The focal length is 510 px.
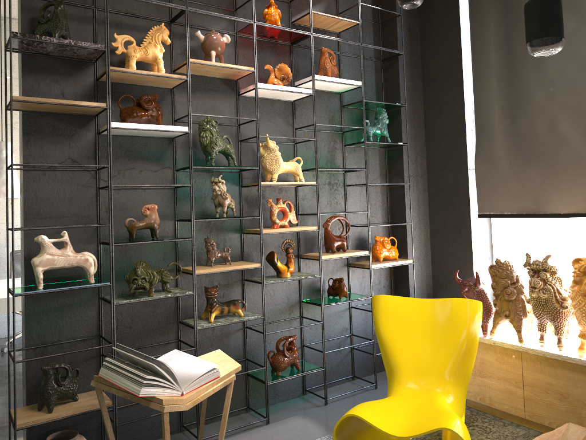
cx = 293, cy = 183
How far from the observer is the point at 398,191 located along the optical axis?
14.7ft

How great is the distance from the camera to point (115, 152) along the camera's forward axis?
10.5 feet

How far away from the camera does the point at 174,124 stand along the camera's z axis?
3.42m

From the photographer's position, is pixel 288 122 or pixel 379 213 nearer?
pixel 288 122

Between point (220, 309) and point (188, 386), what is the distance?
81 centimetres

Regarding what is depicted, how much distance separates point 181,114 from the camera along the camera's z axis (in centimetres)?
345

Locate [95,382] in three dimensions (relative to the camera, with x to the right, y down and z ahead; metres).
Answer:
(-1.02, 1.03, 2.61)

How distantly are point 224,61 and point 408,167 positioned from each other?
1783 millimetres

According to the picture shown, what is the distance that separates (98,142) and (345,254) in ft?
6.37

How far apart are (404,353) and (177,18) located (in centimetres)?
255

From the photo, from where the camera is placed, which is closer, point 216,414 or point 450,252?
point 216,414

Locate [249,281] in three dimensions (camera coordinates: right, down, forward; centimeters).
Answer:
(-31, 69, 359)

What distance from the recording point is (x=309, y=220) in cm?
402

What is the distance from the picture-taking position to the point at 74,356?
117 inches

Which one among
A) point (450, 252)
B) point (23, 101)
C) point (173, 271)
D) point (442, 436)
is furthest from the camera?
point (450, 252)

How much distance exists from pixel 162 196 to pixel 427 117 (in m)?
2.51

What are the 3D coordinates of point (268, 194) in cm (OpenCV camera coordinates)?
(-18, 8, 382)

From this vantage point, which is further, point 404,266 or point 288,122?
point 404,266

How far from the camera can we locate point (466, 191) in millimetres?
4236

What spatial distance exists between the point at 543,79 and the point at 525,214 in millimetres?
1000

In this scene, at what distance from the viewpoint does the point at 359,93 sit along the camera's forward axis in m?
4.41

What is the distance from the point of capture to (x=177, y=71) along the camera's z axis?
3.43 meters

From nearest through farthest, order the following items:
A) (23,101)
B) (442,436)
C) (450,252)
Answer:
(23,101), (442,436), (450,252)
